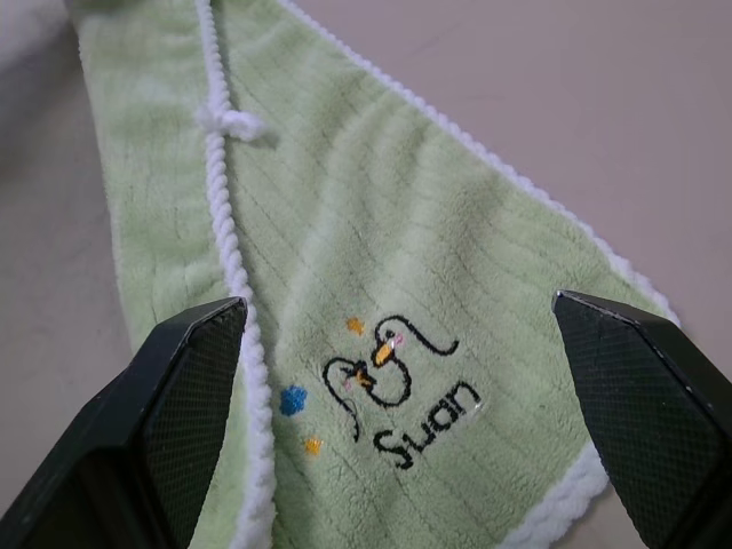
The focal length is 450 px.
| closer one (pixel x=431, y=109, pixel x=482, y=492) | pixel x=482, y=492 |
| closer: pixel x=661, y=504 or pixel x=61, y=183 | pixel x=661, y=504 |
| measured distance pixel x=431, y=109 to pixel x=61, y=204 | 20.0 cm |
